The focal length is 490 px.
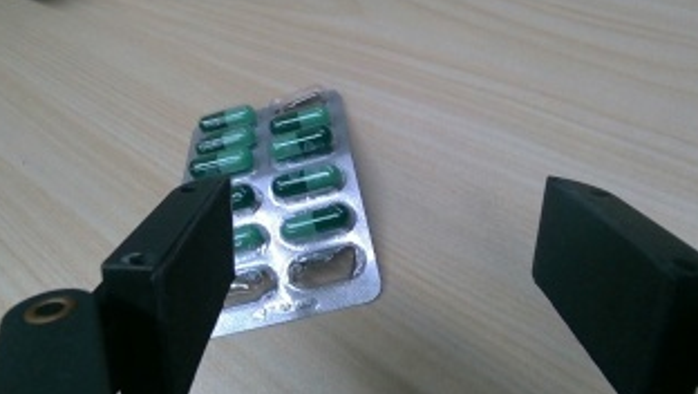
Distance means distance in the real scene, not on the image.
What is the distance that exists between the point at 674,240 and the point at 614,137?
3.51 inches

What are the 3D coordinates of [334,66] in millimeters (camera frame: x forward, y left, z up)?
(186, 6, 51)

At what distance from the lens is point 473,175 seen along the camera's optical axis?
0.506 feet

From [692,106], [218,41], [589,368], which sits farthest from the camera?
[218,41]

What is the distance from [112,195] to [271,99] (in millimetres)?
68

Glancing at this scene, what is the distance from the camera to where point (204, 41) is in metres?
0.205

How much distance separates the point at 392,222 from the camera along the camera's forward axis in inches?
5.95

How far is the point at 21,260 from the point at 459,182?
15.2 centimetres

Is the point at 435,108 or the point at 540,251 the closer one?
the point at 540,251

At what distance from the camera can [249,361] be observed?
0.138m

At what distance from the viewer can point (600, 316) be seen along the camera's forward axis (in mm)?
80

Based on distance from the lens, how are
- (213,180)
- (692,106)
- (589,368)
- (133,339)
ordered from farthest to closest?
(692,106) > (589,368) > (213,180) > (133,339)

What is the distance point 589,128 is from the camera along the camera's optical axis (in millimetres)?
155

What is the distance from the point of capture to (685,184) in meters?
0.140

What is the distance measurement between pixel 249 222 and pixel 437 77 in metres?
0.085

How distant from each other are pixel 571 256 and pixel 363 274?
0.212ft

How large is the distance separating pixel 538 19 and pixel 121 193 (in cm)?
16.6

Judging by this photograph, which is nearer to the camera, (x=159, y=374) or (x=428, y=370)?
(x=159, y=374)

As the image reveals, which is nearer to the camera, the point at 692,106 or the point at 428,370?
the point at 428,370

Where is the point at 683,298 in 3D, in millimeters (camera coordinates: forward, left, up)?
(65, -44, -13)

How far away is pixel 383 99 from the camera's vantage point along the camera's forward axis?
174 mm

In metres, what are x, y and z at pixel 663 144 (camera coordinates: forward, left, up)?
(0.147, -0.095, 0.016)

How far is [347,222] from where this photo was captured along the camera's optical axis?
0.142 metres
